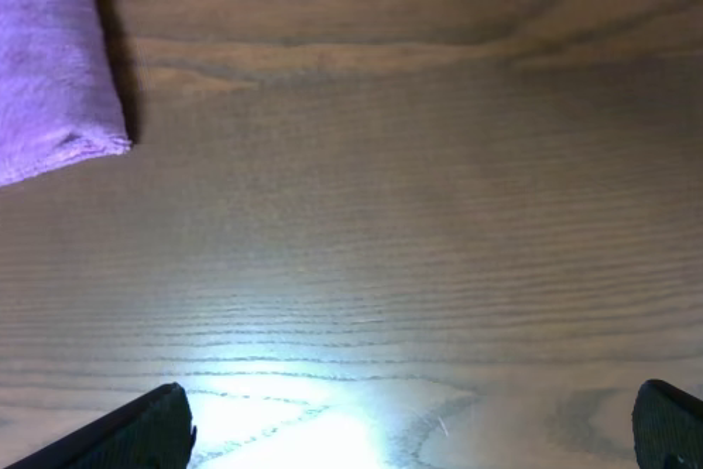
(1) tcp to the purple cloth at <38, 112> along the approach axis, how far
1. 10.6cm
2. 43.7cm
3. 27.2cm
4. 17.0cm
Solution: 4.
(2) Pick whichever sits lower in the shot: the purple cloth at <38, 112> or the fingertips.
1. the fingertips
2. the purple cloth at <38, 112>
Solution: 1.
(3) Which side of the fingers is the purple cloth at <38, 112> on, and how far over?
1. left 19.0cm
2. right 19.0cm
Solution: 1.
